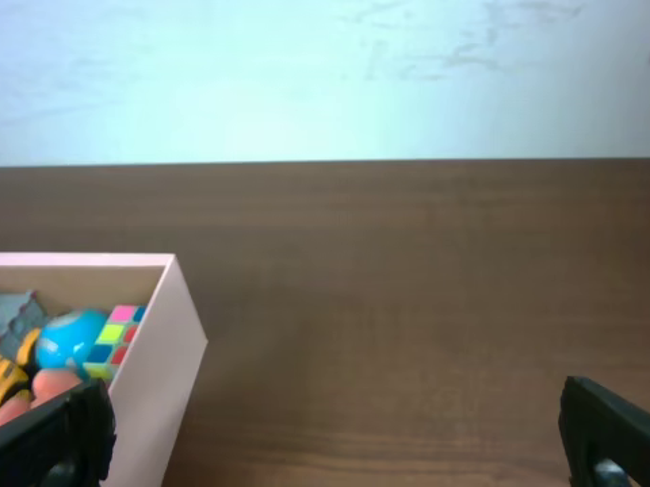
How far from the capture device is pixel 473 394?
1.106 feet

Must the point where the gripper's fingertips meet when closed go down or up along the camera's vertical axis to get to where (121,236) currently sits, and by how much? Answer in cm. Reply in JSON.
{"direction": "up", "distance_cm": 4.3}

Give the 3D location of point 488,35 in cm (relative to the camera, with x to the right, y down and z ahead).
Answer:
(18.7, -23.8, 50.0)

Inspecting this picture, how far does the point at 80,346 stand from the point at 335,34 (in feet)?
1.371

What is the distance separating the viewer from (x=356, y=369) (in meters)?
0.360

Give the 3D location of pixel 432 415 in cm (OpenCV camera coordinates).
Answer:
(8.0, 12.8, 32.6)

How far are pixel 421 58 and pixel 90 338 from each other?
45.6 cm

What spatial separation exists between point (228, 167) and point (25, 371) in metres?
0.361

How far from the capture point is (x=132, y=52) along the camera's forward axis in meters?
0.535

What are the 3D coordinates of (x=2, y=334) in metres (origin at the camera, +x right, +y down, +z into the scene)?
(-0.239, 0.068, 0.323)

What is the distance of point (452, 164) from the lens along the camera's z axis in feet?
1.949

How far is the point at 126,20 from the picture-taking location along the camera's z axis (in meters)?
0.512

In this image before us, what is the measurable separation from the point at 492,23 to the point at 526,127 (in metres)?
0.145

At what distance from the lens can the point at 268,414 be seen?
1.095 feet

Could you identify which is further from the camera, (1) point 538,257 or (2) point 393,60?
(2) point 393,60

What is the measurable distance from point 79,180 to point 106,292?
34.2 cm

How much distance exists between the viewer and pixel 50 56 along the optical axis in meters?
0.544

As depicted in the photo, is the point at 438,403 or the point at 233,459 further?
the point at 438,403

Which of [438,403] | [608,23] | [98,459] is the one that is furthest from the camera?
[608,23]

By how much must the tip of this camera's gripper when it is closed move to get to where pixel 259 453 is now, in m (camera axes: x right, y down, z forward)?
(-0.046, 0.115, 0.217)

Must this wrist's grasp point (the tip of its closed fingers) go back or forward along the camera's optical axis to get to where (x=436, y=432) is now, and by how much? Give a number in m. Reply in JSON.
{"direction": "forward", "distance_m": 0.222}

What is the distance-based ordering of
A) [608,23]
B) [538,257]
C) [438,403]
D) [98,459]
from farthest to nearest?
1. [608,23]
2. [538,257]
3. [438,403]
4. [98,459]

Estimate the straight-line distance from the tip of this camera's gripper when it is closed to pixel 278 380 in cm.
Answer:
27.5

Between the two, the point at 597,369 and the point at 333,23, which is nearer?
the point at 597,369

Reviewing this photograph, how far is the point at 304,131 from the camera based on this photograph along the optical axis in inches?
23.34

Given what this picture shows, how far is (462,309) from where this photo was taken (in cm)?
40.2

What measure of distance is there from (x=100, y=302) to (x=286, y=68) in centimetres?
34.7
